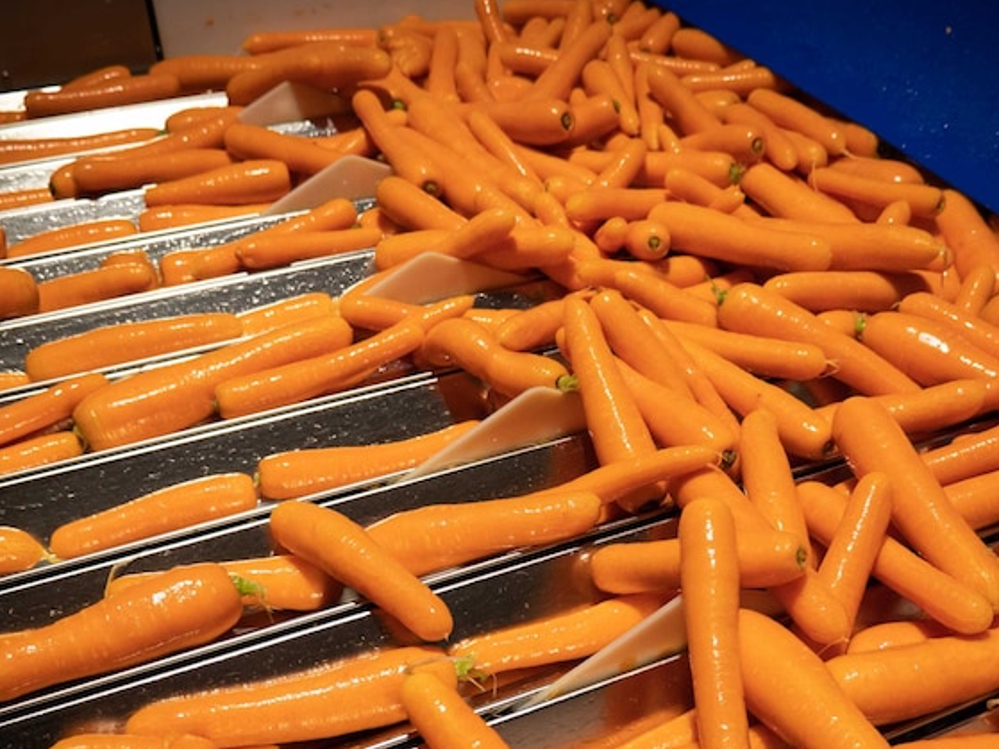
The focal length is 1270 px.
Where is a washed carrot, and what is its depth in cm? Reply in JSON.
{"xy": [994, 665], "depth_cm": 59.0}
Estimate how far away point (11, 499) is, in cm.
68.5
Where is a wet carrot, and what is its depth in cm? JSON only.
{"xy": [297, 703], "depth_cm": 57.3}
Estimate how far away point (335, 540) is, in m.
0.61
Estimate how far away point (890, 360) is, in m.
0.79
